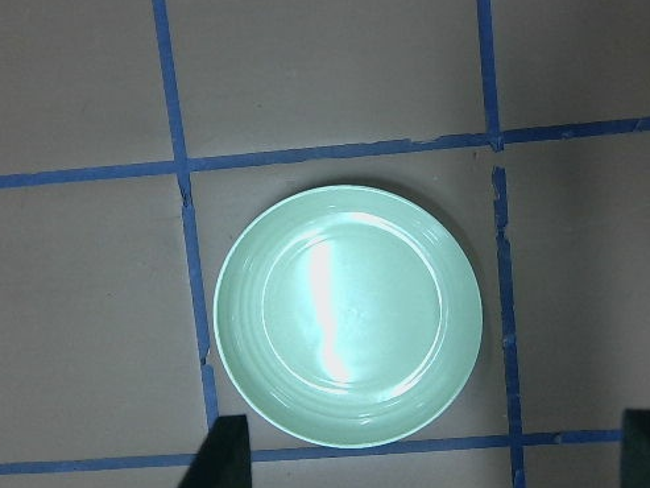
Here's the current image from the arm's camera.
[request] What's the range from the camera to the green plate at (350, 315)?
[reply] 0.48 metres
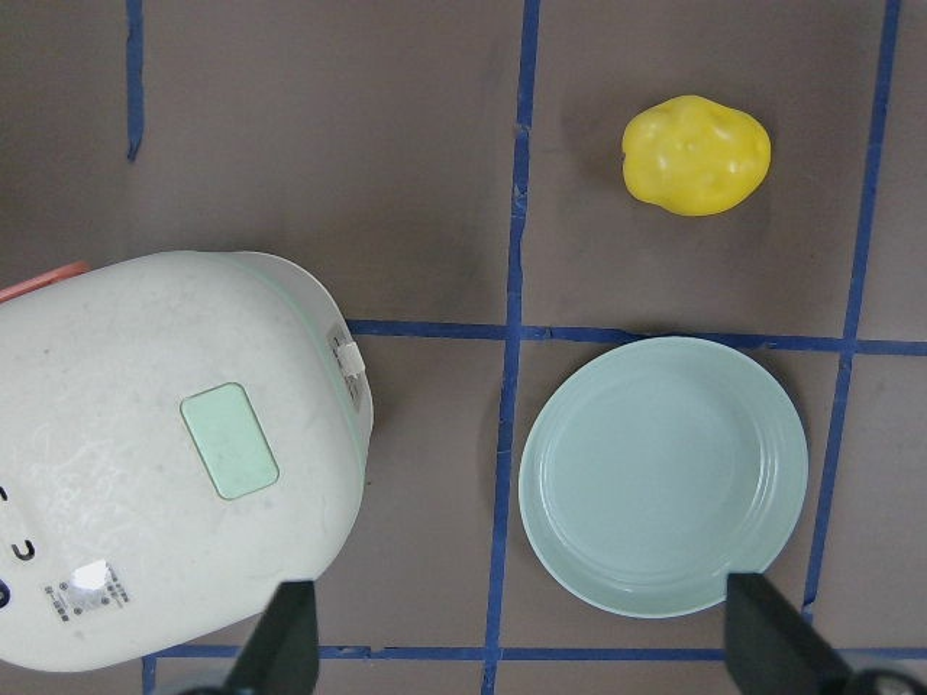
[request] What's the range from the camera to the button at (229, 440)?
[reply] 0.27 metres
